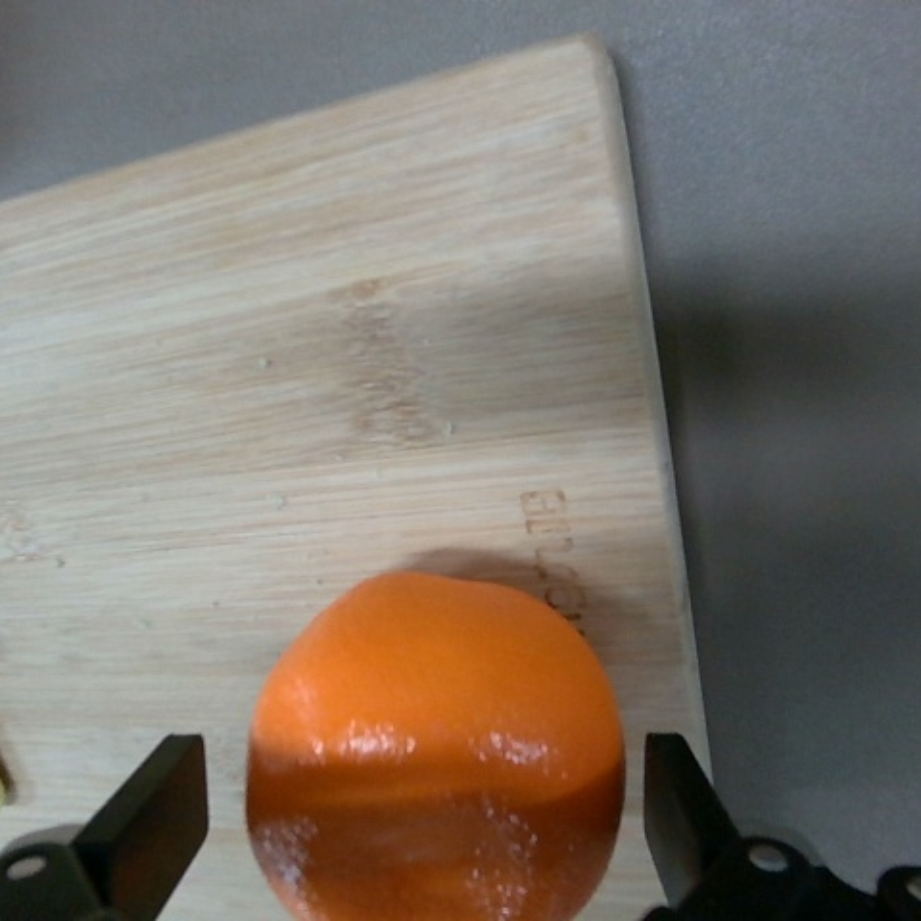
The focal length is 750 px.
Measured sideways from the fingers, the position of the small round bright orange fruit at <436, 776> is 0.4 cm right.
To face the bamboo cutting board at <175, 394> head-on, the hand should translate 6.1 cm left and 7.9 cm up.
The approach-axis offset between the TCP and the bamboo cutting board at <175, 394> is 2.0 cm.
